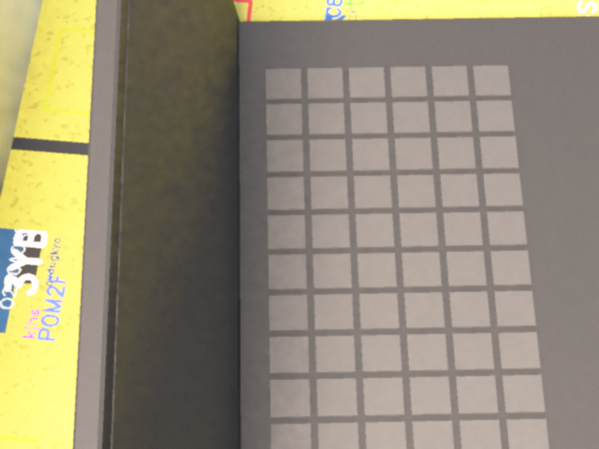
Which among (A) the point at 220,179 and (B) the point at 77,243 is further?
(B) the point at 77,243

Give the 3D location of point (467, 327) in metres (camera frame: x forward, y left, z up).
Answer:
(0.598, -0.070, -0.043)

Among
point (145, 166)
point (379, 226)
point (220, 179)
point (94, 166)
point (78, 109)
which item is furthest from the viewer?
point (78, 109)

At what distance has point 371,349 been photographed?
1.944ft

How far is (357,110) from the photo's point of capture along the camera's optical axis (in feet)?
2.120

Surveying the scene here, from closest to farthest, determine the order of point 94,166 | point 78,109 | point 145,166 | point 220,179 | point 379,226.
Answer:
1. point 94,166
2. point 145,166
3. point 220,179
4. point 379,226
5. point 78,109

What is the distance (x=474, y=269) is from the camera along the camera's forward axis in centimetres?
61.0

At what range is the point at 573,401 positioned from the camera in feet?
1.914

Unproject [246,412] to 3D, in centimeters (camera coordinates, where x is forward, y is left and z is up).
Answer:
(58.0, 2.1, -7.6)

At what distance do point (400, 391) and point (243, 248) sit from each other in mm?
92

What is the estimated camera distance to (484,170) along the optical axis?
2.078ft

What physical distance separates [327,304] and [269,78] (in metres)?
0.116

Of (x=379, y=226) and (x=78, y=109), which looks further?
(x=78, y=109)

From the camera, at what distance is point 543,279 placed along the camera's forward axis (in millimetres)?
609

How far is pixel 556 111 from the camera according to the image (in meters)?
0.648

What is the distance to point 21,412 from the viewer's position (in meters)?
0.592

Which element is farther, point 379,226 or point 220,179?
point 379,226

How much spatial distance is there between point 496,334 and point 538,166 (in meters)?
0.084

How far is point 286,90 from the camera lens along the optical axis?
65.1 cm

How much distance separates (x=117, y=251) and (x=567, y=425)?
24.6 centimetres

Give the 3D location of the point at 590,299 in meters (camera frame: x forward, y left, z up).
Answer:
(0.604, -0.122, -0.032)

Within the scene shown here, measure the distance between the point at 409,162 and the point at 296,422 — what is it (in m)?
0.131

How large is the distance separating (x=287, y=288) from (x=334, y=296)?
0.066 feet
